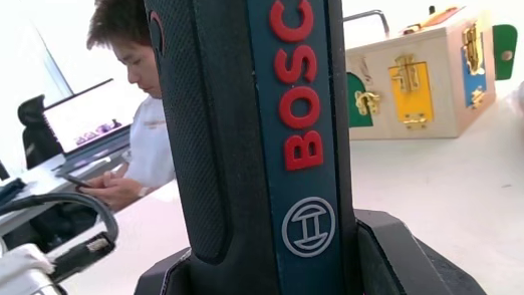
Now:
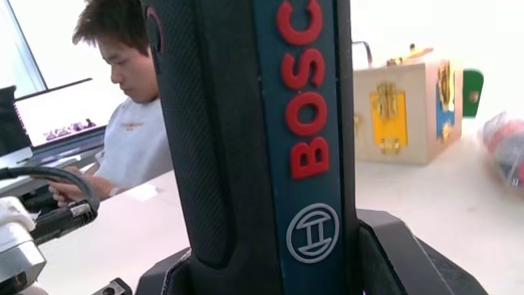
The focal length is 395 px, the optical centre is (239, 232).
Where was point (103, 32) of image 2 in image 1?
[115, 34]
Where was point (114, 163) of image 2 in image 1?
[141, 162]
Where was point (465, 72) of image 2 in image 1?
[495, 29]
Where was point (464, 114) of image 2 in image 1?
[497, 76]
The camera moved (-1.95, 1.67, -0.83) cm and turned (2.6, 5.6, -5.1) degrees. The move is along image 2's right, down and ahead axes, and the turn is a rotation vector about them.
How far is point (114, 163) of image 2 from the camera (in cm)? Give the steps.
Match in image 1: (141, 162)
Lens distortion: small
Without the rotation = (141, 162) rotated by (-2.6, -5.6, 5.1) degrees = (106, 168)
Parallax in x = 106 - 114 = -8 px, too small to triangulate
Depth by eye: about 102.0 cm
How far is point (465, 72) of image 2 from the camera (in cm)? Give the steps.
Match in image 1: (495, 29)
Lens distortion: small
Without the rotation = (495, 29) rotated by (-2.6, -5.6, 5.1) degrees = (454, 82)
Parallax in x = 454 - 465 = -11 px
Pixels from centre = 454 - 239 = 215 px
Depth = (focal length * move right - pixels from centre * move ahead) / parallax = (395 * (-1.95) - 215 * (-0.83)) / (-11) = (-770.25 - (-178.45)) / (-11) = -591.8 / (-11) = 53.8 cm
